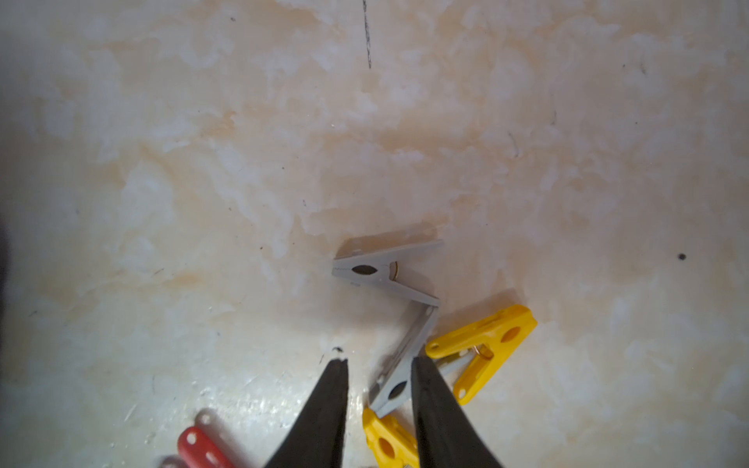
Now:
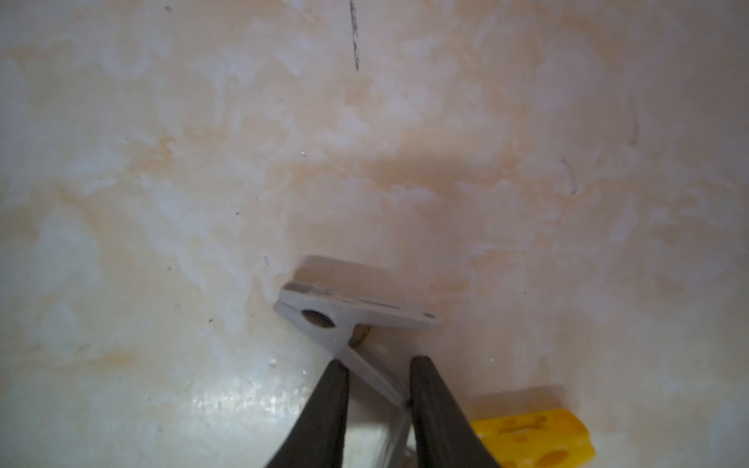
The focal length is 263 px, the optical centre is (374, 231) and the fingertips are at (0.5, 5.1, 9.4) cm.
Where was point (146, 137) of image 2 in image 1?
[214, 111]
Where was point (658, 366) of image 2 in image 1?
[575, 273]
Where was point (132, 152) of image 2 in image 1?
[202, 122]
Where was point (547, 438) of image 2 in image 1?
[506, 322]
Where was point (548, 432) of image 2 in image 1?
[506, 318]
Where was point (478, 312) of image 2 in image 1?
[455, 238]
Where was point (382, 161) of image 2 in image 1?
[387, 132]
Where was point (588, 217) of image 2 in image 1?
[526, 172]
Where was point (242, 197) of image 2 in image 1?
[286, 156]
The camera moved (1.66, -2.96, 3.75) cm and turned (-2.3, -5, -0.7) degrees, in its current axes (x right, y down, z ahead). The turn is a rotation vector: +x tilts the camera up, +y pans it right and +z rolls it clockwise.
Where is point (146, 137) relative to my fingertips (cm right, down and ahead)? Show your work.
Match in image 1: (214, 111)
Lens distortion: small
Without the rotation = (214, 111) rotated by (2.3, 5, 0.7) degrees = (243, 102)
Parallax in x = 243 − 146 = 97 px
Pixels from centre = 243 − 374 = -131 px
Depth = (focal length × move right − pixels from centre × move ahead) ÷ parallax = (263 × 1.66 − (-131) × 3.75) ÷ 97 = (436.58 − (-491.25)) ÷ 97 = 927.83 ÷ 97 = 9.6 cm
Right of the camera ≈ -8.3 cm
Down from the camera ≈ -3.2 cm
From the fingertips = (right, down, depth) − fingertips = (-8.3, -3.2, 9.6) − (0.5, 5.1, 9.4) = (-8.8, -8.3, 0.2) cm
Between the fingers? no
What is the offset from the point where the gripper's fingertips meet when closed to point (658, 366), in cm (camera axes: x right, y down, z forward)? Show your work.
Match in image 1: (575, 273)
Lens distortion: small
Without the rotation = (575, 273) rotated by (2.3, 5, 0.7) degrees = (612, 268)
Parallax in y = 268 − 366 = -98 px
Pixels from centre = 268 − 231 = 37 px
Depth = (focal length × move down − pixels from centre × move ahead) ÷ parallax = (263 × (-2.96) − 37 × 3.75) ÷ (-98) = (-778.48 − 138.75) ÷ (-98) = -917.23 ÷ (-98) = 9.4 cm
Right of the camera ≈ 10.2 cm
Down from the camera ≈ 4.5 cm
From the fingertips = (right, down, depth) − fingertips = (10.2, 4.5, 9.4) − (0.5, 5.1, 9.4) = (9.7, -0.6, 0.0) cm
Between the fingers? no
